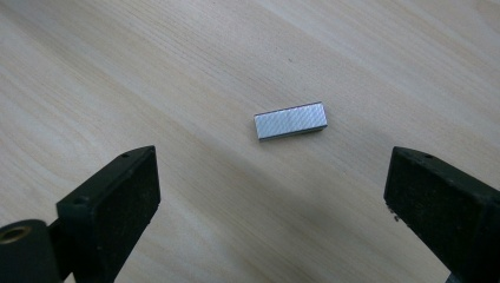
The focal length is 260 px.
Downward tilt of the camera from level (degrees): 82
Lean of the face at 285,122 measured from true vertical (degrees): 89
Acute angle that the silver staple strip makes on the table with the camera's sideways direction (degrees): 10
